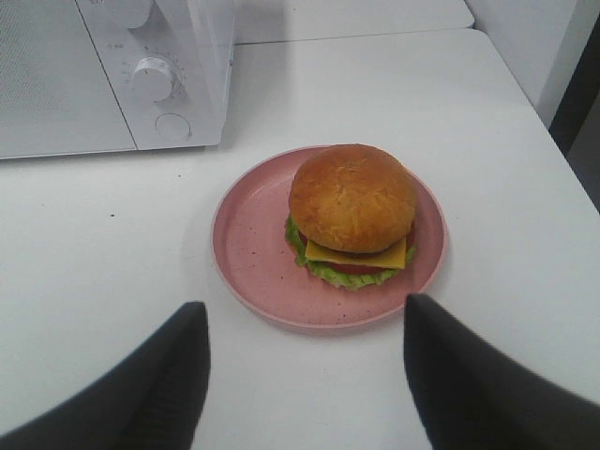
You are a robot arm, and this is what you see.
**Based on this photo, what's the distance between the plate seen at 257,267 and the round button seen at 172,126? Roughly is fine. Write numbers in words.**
One hundred eighty-three millimetres.

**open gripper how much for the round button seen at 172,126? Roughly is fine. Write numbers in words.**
Thirty-five millimetres.

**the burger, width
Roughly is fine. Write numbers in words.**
Ninety-seven millimetres.

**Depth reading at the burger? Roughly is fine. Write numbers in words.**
Three hundred thirty-eight millimetres.

